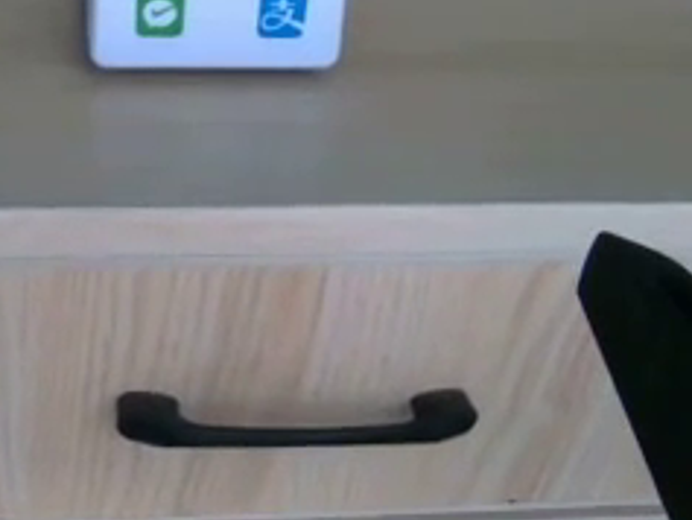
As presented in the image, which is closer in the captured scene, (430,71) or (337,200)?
(337,200)

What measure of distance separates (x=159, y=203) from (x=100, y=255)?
24 millimetres

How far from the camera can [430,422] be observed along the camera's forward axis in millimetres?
350

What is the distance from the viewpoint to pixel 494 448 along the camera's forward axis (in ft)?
1.272

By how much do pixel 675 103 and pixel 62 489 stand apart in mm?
279

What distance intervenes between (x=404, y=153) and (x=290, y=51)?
0.065m

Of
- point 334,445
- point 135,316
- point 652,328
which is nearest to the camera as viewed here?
point 652,328

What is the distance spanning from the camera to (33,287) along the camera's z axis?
282mm

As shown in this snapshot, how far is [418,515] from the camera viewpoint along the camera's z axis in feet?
1.305

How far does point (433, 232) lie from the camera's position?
1.008 feet

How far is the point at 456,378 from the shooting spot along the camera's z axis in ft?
1.173

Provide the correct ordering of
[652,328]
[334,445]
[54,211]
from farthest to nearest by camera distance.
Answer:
[334,445] → [54,211] → [652,328]

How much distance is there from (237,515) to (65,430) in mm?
84

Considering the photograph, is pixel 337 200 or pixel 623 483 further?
pixel 623 483

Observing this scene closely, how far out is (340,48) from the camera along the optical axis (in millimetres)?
365

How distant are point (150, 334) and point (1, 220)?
0.219 ft

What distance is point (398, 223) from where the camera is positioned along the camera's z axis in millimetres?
302

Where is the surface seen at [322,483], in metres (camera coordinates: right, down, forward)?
(-0.010, 0.087, 0.371)

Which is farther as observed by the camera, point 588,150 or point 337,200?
point 588,150

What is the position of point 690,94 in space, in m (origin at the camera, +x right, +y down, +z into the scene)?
(0.132, -0.064, 0.411)

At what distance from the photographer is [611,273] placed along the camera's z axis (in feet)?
0.433

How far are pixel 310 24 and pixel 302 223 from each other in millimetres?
99

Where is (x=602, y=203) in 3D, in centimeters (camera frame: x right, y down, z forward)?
(7.9, -1.7, 32.3)
